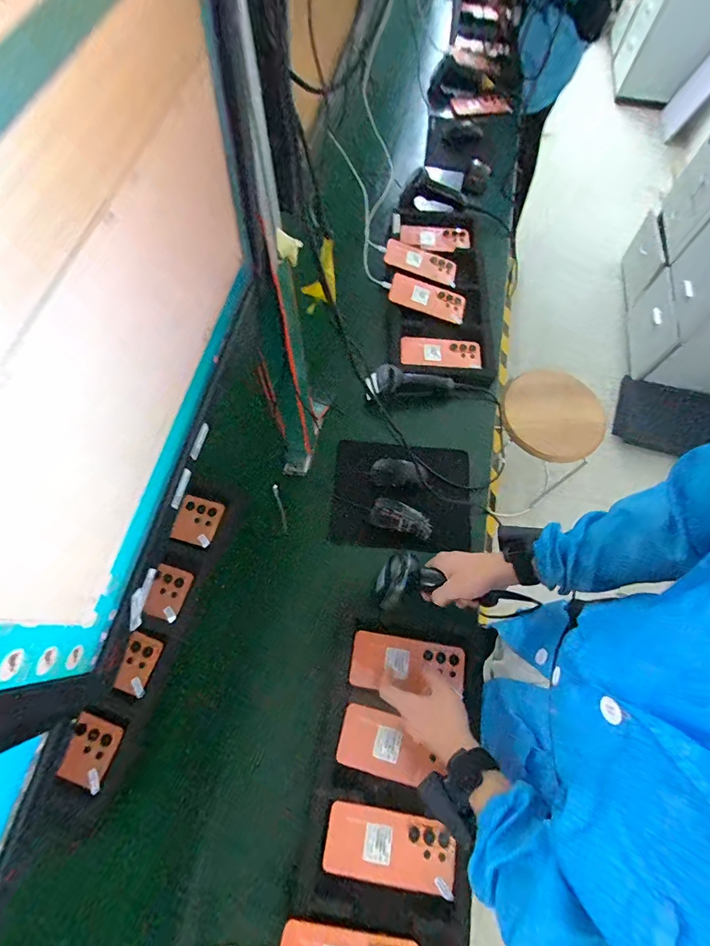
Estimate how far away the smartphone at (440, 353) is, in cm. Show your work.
Opposite edges: (399, 350), (481, 356)
Real span parallel to the image plane ≈ 17.6 cm
Apparent span = √((481 - 399)² + (356 - 350)²) = 82 px
Focal length ≈ 410 px
Distance = focal length · real span / apparent span = 410 · 17.6 / 82 = 88.0 cm
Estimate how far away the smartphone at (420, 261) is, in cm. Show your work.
Opposite edges: (385, 250), (456, 277)
Real span parallel to the image plane ≈ 17.7 cm
Apparent span = √((456 - 385)² + (277 - 250)²) = 76 px
Distance = focal length · real span / apparent span = 410 · 17.7 / 76 = 95.5 cm
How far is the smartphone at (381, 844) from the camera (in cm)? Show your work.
Opposite edges: (325, 836), (456, 863)
Real span parallel to the image plane ≈ 17.8 cm
Apparent span = √((456 - 325)² + (863 - 836)²) = 134 px
Distance = focal length · real span / apparent span = 410 · 17.8 / 134 = 54.5 cm
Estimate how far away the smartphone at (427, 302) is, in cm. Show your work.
Opposite edges: (389, 287), (464, 312)
Real span parallel to the image plane ≈ 17.9 cm
Apparent span = √((464 - 389)² + (312 - 287)²) = 79 px
Distance = focal length · real span / apparent span = 410 · 17.9 / 79 = 92.9 cm
